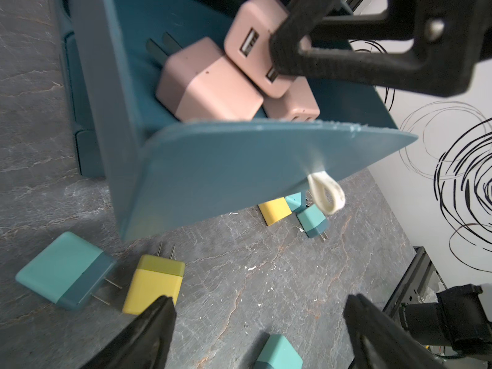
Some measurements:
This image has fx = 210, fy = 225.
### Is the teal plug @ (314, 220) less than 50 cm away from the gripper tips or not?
yes

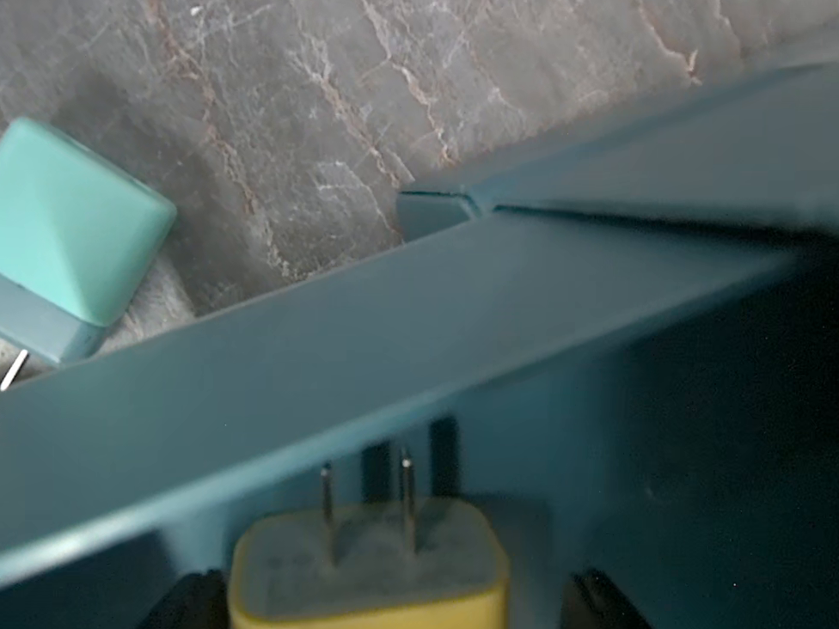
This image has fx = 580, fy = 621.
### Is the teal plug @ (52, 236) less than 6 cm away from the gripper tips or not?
no

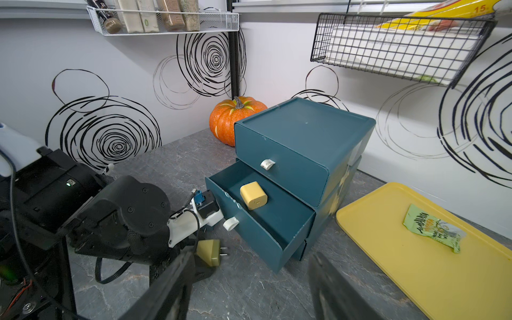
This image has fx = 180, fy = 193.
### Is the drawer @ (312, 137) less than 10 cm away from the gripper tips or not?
no

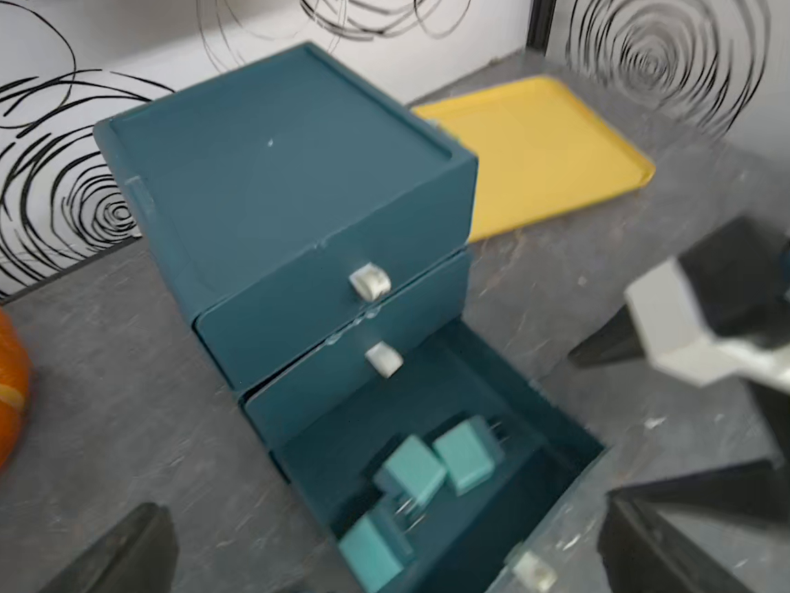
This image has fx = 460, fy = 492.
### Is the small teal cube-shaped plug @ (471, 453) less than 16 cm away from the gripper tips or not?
no

